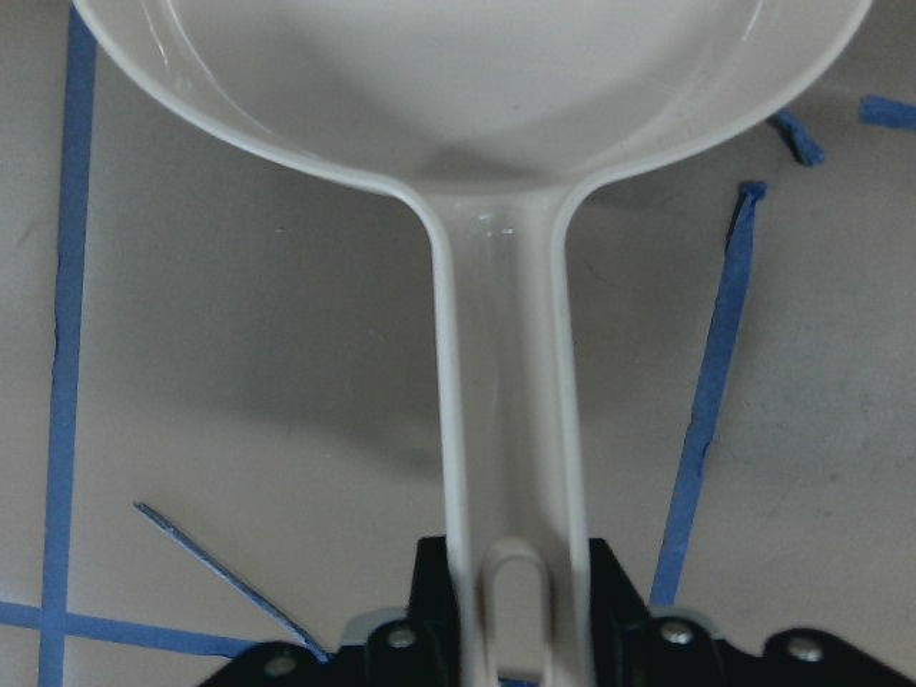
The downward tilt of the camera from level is 81 deg.
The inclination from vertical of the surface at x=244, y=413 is 90 deg.
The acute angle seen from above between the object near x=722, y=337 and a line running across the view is 81 deg.
